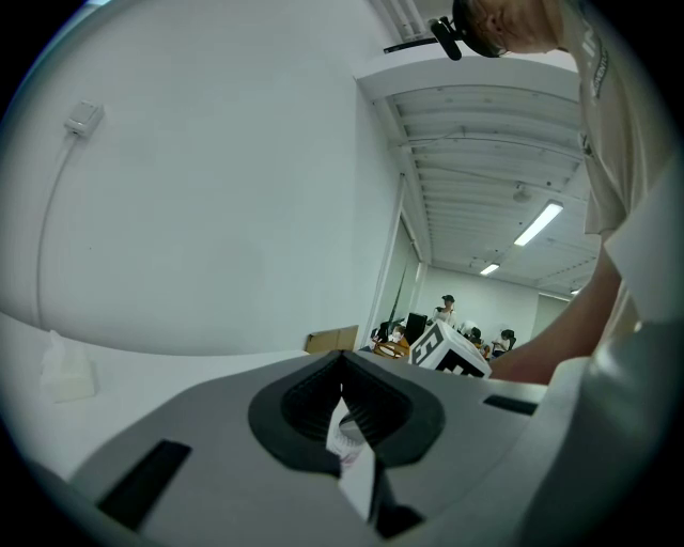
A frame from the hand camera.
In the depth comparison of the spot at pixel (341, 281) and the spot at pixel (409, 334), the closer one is the spot at pixel (341, 281).
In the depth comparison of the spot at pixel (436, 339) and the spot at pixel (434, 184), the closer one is the spot at pixel (436, 339).
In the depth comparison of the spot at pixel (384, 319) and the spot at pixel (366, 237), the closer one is the spot at pixel (366, 237).
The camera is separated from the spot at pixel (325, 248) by 0.838 metres.
